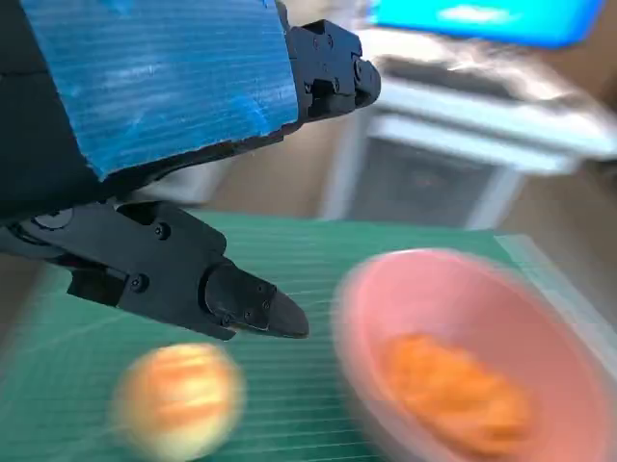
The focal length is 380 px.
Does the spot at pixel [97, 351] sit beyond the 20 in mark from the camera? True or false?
false
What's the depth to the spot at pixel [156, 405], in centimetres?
23.8 cm
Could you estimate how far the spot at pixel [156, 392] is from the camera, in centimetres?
24.3 cm
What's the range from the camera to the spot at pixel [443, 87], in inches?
37.9 in
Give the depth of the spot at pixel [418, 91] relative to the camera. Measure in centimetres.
92.7 cm
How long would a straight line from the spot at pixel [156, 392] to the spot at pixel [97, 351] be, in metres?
0.097 m
